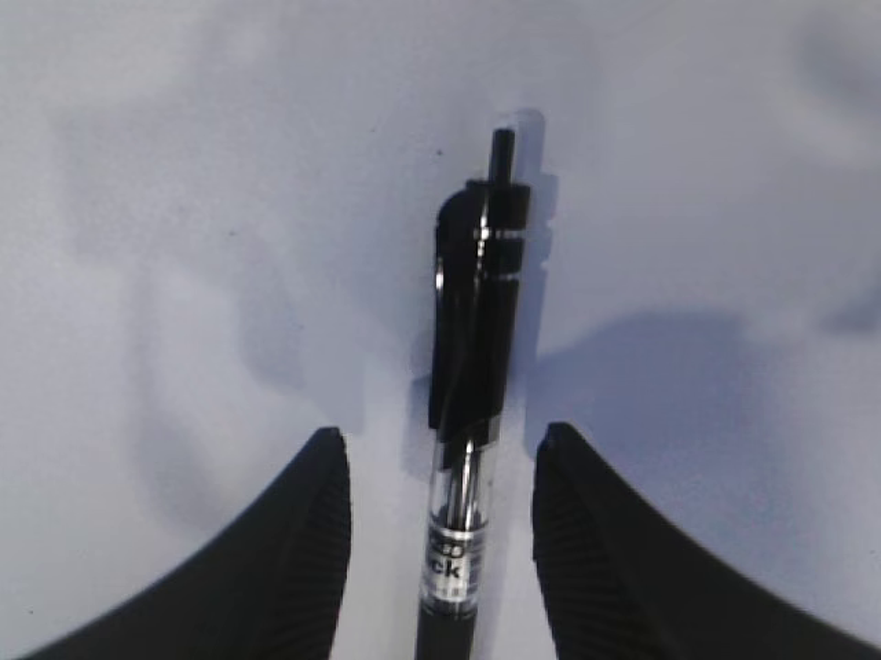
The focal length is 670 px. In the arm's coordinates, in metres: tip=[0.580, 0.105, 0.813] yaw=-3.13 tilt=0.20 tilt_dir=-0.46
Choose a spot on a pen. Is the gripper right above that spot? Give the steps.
Pen: at (482, 220)
Spot straight below the gripper: (438, 437)
Offset right in the picture ≈ 0.007 m
Offset up in the picture ≈ 0.040 m
Picture right, in the arm's axes = (cos(yaw), sin(yaw)) = (cos(-3.13), sin(-3.13)) = (-1.000, -0.012)
Picture up, in the arm's axes = (-sin(yaw), cos(yaw)) = (0.012, -1.000)
Move = offset right × picture right + offset up × picture up = 0.007 × (-1.000, -0.012) + 0.040 × (0.012, -1.000) = (-0.007, -0.040) m
New position = tip + move = (0.580, 0.105) + (-0.007, -0.040) = (0.573, 0.065) m
Length of the move = √((-0.007)² + (-0.040)²) = 0.041 m
Lined up (within 0.02 m)? 0.041 ≥ 0.02, so no
